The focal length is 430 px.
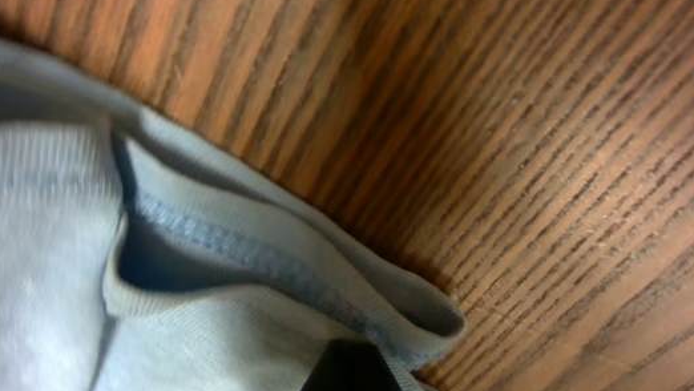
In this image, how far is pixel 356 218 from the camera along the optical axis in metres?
0.083

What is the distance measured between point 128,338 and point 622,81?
0.110 metres

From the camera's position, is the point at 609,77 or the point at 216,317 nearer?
the point at 609,77

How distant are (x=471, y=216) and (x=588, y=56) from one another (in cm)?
3.2

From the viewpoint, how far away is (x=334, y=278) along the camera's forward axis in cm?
8.5

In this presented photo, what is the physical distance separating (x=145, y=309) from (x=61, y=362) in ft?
0.104

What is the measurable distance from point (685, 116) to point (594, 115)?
1.4cm

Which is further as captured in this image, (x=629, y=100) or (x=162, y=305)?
(x=162, y=305)

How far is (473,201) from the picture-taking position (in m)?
0.079

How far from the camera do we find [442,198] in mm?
79

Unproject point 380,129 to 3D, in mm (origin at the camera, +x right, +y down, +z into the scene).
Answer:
(6, -11, 75)

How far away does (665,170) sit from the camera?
0.072m

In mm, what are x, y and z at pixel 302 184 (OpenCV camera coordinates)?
(-8, -2, 81)

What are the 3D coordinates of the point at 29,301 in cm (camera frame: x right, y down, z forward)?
(-7.0, 2.3, 9.5)

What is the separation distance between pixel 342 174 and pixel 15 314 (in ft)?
0.270

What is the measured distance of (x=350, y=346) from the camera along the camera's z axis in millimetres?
88

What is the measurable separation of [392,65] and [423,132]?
0.012 m

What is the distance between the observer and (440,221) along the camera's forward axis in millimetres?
81

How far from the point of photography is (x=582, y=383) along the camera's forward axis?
0.303 feet

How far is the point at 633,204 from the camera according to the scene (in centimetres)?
7.5
